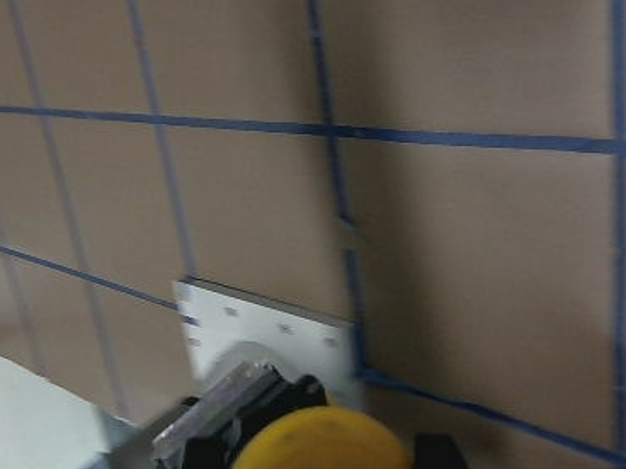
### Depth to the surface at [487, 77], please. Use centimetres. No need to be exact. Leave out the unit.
56

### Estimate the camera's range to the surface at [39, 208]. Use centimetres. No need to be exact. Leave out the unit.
110

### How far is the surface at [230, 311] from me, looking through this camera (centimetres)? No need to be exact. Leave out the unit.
87

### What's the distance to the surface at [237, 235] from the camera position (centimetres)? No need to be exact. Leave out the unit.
82

